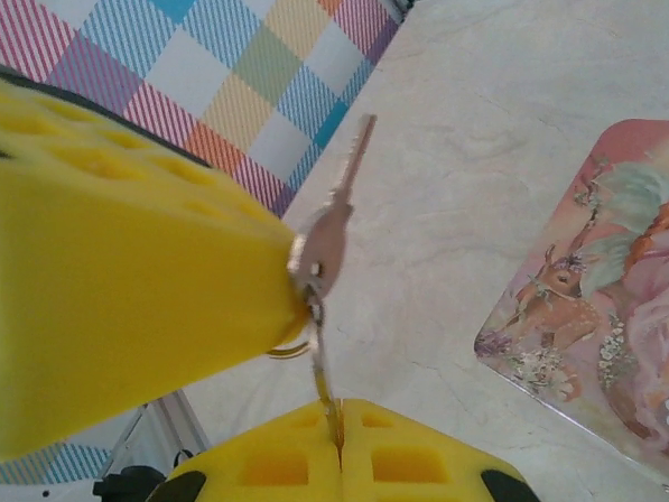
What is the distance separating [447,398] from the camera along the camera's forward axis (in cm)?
36.2

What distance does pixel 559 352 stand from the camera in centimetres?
23.8

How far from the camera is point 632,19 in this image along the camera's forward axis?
40.9 centimetres

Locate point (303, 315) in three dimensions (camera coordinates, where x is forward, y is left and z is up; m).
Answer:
(0.065, 0.005, -0.010)

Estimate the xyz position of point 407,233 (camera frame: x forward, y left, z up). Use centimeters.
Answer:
(48.1, -7.9, 1.9)

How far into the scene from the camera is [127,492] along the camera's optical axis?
380 millimetres

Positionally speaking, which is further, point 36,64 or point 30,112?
point 36,64

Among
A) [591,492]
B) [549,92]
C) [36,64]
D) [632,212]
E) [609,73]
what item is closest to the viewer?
[632,212]

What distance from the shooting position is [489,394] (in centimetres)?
34.1

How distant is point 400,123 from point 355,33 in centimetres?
26.6

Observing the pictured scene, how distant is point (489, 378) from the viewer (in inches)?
13.65

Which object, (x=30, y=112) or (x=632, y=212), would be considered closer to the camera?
(x=30, y=112)

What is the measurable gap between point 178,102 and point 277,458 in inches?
25.07

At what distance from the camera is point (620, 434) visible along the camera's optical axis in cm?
20.4

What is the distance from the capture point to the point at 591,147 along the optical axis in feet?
1.240

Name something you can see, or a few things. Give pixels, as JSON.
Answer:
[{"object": "small ring", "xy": [287, 353]}]

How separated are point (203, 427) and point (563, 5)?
26.01 inches

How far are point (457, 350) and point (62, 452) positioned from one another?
2.071ft
